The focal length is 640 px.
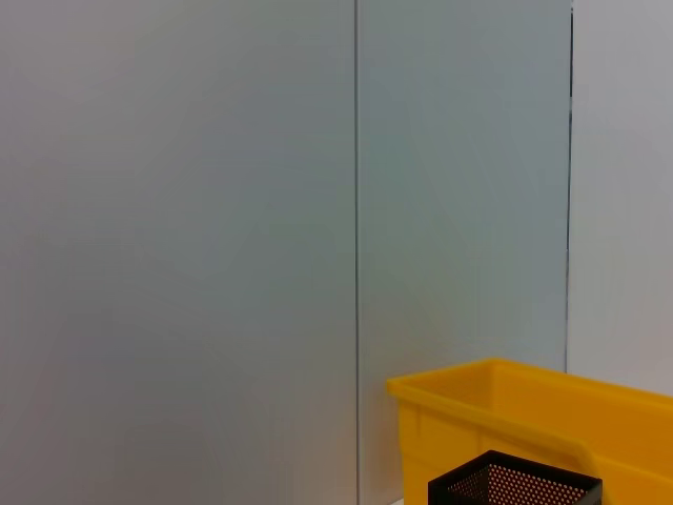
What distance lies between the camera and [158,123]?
39.6 cm

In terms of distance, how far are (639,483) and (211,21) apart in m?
0.461

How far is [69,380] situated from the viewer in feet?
1.166

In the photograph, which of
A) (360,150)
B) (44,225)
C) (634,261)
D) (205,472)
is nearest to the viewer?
(44,225)

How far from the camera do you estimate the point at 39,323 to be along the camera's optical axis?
1.124ft

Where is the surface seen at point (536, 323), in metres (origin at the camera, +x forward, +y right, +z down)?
(0.780, 0.251, 0.082)

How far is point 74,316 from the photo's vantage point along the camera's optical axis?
1.167 ft

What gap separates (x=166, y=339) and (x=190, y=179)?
102 mm

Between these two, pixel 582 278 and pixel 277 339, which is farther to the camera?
pixel 582 278

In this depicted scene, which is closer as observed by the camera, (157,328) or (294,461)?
(157,328)

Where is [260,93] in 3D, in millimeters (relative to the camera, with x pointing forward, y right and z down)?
(459, -49, -116)

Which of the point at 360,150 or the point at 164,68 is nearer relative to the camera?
the point at 164,68

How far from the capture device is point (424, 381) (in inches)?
21.71

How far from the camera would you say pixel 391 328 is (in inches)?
22.12

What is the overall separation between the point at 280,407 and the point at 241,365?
0.051 m

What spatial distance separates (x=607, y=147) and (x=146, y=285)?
0.678 metres

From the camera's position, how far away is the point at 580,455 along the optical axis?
39.5cm

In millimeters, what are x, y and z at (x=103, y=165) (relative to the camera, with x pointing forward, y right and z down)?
(370, -130, -52)

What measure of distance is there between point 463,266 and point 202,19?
1.165 ft

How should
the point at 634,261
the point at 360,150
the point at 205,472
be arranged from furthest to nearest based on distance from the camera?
the point at 634,261, the point at 360,150, the point at 205,472

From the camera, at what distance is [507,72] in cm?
73.5

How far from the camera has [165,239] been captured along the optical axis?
398 mm

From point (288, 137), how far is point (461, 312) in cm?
27.7
